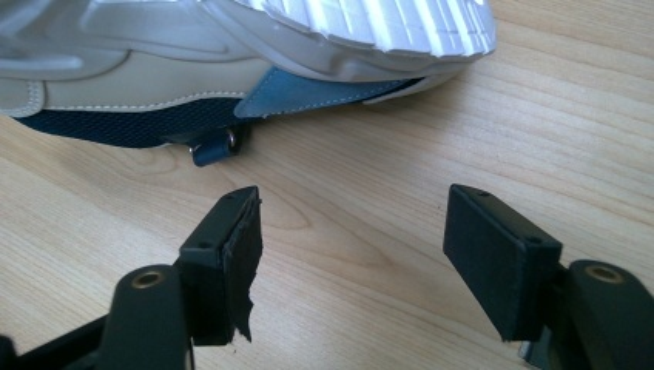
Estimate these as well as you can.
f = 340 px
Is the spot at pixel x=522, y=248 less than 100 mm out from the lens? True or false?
true
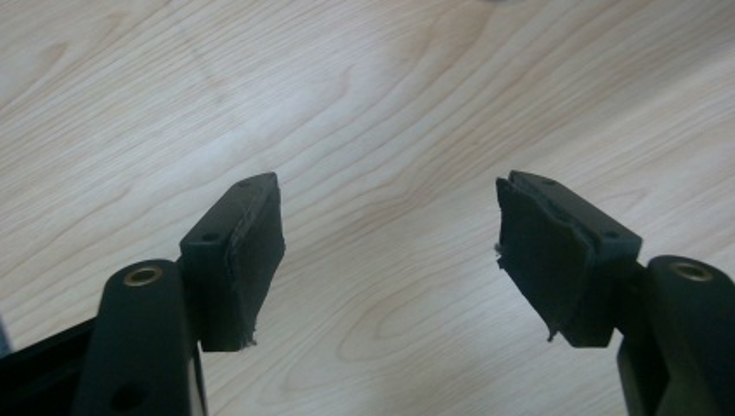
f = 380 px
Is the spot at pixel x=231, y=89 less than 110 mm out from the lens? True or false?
false
